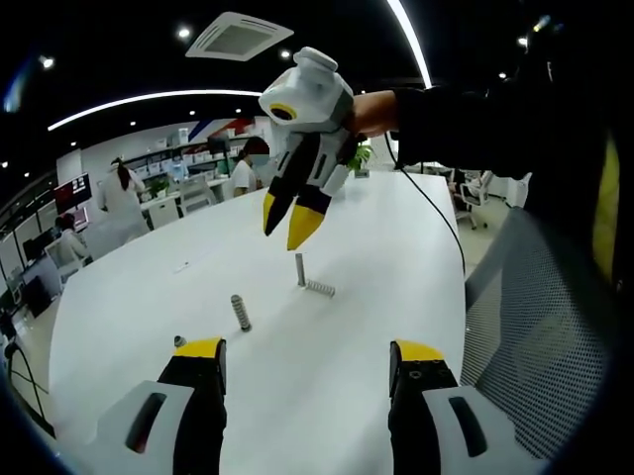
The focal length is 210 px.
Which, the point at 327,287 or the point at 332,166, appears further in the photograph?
the point at 327,287

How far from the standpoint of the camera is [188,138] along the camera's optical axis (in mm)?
4414

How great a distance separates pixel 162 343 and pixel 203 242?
16.13 inches

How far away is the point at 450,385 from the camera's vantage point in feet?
0.19

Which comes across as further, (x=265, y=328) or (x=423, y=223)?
(x=423, y=223)

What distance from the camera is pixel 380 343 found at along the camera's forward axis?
0.23 metres

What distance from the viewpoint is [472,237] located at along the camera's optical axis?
2151 millimetres

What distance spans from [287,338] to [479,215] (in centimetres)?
404.9

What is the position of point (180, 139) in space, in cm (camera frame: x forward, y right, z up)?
(410.4, -340.6, 277.2)

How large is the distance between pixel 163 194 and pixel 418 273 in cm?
356.2

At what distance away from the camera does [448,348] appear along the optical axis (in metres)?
0.19

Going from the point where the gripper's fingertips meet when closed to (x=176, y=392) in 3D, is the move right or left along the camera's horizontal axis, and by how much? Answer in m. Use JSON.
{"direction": "left", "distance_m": 0.046}

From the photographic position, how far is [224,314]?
0.979ft

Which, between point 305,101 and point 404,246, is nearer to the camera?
point 305,101

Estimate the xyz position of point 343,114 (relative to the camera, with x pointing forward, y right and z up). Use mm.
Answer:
(173, 29, 128)

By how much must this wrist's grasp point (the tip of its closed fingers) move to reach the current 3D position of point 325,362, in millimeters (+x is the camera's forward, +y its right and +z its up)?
(96, 11, -74)

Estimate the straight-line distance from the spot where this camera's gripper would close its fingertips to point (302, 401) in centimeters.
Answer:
11.1

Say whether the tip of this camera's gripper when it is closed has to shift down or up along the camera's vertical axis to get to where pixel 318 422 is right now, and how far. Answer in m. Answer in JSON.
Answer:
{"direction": "down", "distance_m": 0.106}

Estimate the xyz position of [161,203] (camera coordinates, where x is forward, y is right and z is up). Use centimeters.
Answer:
(221.5, -199.7, 56.9)

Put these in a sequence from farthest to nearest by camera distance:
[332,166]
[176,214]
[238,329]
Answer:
1. [176,214]
2. [238,329]
3. [332,166]

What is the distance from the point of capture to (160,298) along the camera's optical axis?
0.34 meters

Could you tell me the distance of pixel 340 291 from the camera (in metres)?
0.33

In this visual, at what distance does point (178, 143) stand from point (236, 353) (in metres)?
5.80

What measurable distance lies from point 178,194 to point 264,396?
3.14m

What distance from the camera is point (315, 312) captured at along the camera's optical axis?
11.50 inches

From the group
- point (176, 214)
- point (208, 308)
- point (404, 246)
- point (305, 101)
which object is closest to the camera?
point (305, 101)

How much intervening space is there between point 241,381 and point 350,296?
0.20 meters
